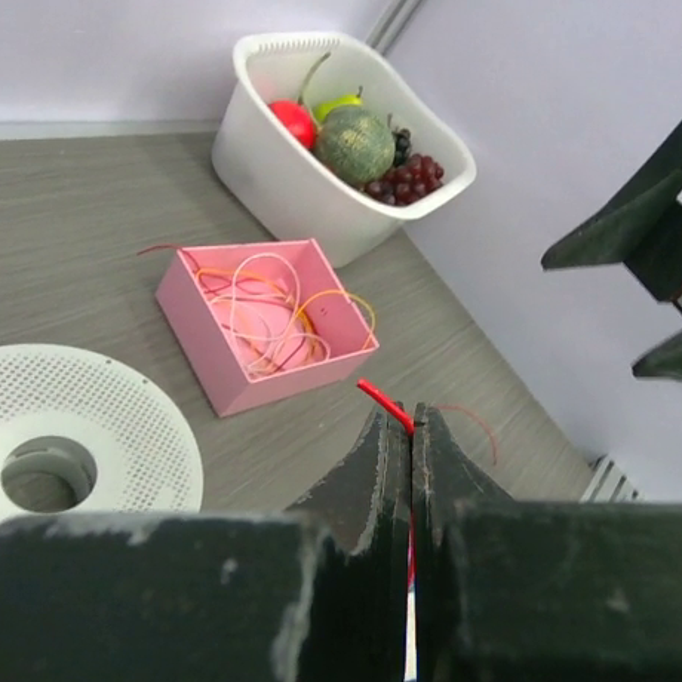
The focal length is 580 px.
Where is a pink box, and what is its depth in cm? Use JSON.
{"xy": [197, 304], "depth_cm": 52.9}
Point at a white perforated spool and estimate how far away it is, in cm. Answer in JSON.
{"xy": [12, 396], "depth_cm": 38.7}
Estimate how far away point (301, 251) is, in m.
0.658
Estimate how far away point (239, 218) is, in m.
0.717
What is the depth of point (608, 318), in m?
0.860
